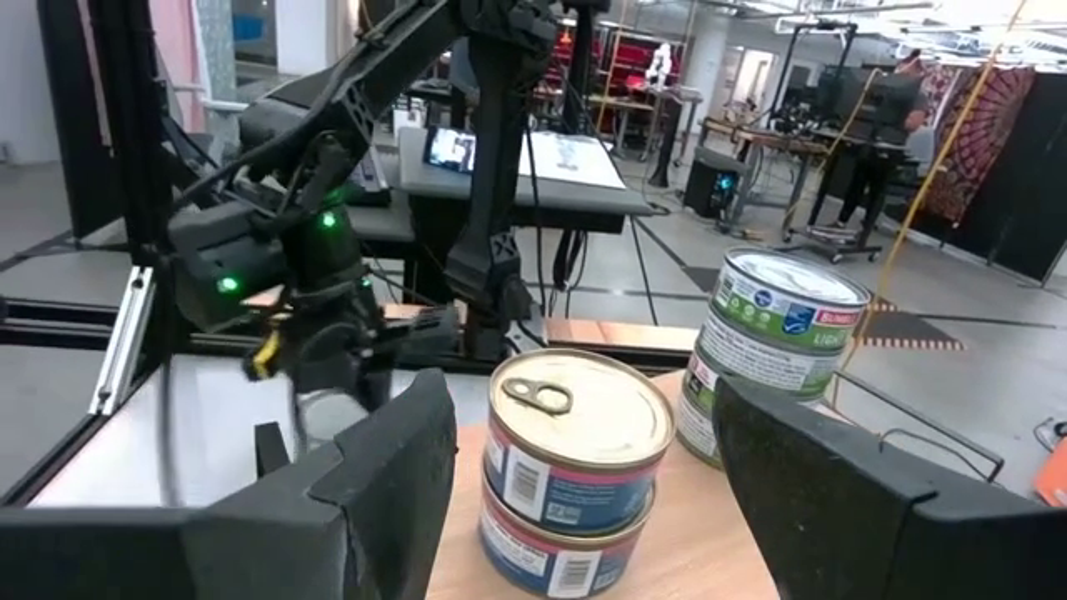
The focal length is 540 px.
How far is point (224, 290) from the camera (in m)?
0.363
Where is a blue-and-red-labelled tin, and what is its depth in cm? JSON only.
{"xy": [579, 410], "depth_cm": 23.8}
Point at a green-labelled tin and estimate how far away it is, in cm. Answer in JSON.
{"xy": [791, 302], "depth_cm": 30.1}
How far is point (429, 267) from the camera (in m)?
1.003
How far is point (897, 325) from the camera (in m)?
3.391
